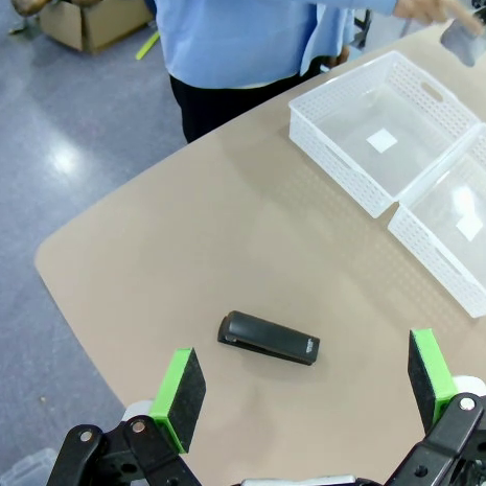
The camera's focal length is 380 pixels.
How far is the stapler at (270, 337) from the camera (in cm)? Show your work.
Physical size ≈ 11.7 cm
Opposite edges: (221, 324), (318, 351)
Size in the image = √((318 - 221)² + (351 - 324)²) = 101 px
Distance = focal length · physical size / size in the image = 380 · 11.7 / 101 = 44.0 cm
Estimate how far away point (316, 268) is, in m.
0.511
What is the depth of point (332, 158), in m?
0.534
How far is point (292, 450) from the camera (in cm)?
40.6
